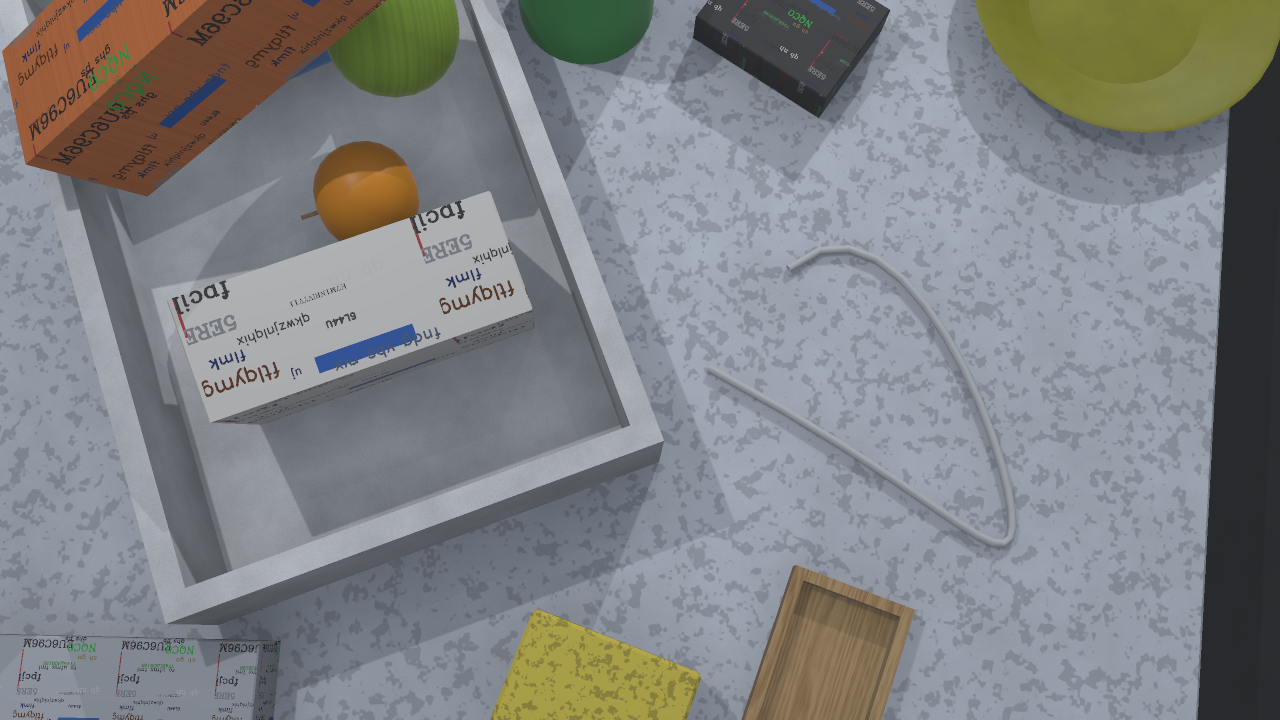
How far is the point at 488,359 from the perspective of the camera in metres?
0.663

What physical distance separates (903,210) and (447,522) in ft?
1.087

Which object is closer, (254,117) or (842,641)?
(842,641)

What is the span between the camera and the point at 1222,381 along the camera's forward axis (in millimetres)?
818

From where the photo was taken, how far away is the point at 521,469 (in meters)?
0.576

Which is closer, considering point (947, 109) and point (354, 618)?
point (354, 618)

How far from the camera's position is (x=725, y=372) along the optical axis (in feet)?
2.177

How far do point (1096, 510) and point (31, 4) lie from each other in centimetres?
67.1

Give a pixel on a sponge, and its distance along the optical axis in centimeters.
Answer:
(590, 678), 58.6 centimeters

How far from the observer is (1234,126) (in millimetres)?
866

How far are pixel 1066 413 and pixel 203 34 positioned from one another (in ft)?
1.660

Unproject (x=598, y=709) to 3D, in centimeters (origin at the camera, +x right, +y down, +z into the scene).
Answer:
(-2.1, 17.9, 58.3)

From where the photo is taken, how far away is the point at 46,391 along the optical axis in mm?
657

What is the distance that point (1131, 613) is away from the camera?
0.639 meters

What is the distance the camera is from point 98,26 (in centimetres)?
55.2

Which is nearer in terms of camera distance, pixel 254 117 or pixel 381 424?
pixel 381 424

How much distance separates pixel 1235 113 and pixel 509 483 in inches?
25.47

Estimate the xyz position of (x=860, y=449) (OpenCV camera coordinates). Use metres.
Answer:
(0.127, 0.052, 0.658)
